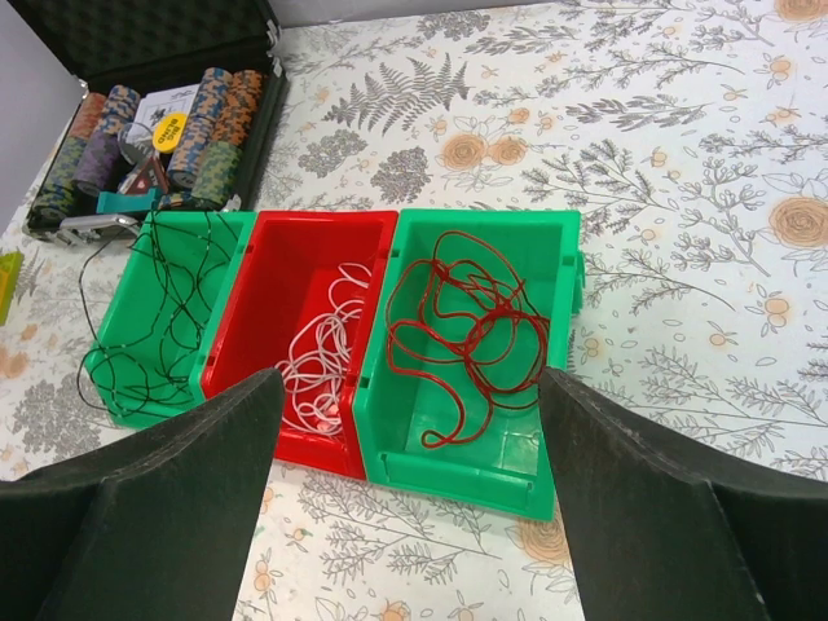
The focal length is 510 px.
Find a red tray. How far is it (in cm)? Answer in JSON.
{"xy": [298, 251], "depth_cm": 42.3}
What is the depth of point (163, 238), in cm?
44.4
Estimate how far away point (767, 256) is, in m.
0.34
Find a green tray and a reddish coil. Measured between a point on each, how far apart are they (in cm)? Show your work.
Green tray: pixel (208, 242), depth ≈ 45.0 cm
Reddish coil: pixel (501, 300), depth ≈ 37.8 cm
Gap in the image plane ≈ 25.3 cm
Depth gap = 45.0 - 37.8 = 7.2 cm
Distance = sqrt(gap in the image plane^2 + depth gap^2) = sqrt(25.3^2 + 7.2^2) = 26.3 cm
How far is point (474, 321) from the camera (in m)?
0.39
